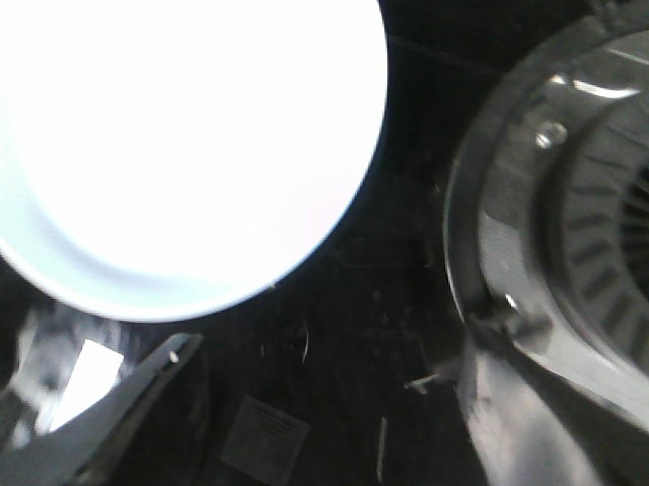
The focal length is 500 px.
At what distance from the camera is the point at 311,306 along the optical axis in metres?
0.209

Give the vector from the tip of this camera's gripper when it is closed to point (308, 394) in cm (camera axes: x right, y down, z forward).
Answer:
(-0.8, 3.6, 9.0)

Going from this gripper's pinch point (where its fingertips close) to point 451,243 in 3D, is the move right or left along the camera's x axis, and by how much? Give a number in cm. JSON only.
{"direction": "right", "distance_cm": 4.7}

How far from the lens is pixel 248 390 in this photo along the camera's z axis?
21.1 cm

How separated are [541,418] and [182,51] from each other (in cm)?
20.5

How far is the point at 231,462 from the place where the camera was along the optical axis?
21.0 cm

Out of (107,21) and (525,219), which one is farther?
(107,21)

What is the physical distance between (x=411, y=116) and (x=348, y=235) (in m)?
0.056

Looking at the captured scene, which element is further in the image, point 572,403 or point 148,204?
point 148,204

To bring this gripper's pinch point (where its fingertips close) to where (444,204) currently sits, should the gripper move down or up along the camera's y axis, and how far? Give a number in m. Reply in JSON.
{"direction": "up", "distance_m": 0.042}

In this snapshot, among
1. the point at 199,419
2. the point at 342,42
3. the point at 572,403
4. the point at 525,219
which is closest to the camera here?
the point at 572,403

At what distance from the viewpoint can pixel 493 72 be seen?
207 millimetres

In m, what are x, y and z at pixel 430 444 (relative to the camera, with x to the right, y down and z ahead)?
(0.043, 0.085, 0.199)

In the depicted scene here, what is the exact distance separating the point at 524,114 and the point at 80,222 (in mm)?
190

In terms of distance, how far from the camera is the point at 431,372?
0.659ft

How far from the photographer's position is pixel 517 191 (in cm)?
19.0

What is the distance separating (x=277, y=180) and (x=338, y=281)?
0.165 feet

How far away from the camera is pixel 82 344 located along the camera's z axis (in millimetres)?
222

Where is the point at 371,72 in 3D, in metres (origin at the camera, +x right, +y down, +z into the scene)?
(0.020, -0.062, 0.196)

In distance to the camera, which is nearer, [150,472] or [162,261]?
[150,472]

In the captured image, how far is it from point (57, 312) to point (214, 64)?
0.131 m

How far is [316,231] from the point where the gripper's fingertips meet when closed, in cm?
8.3

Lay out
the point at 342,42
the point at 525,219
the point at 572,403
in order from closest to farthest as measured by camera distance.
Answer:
the point at 572,403 → the point at 525,219 → the point at 342,42

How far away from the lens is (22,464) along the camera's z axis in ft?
0.222

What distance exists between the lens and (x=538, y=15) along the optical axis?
20.6cm

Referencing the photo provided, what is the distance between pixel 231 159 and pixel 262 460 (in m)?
0.127

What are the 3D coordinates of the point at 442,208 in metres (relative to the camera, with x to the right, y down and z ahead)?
(0.050, -0.009, 0.204)
